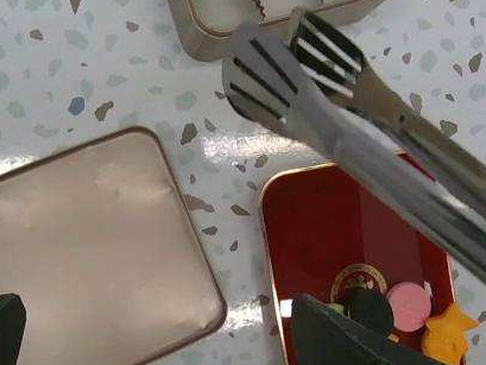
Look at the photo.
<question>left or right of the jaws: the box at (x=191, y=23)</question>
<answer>Right, I think.</answer>
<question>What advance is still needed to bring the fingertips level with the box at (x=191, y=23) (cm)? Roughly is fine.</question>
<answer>27 centimetres from the fingertips.</answer>
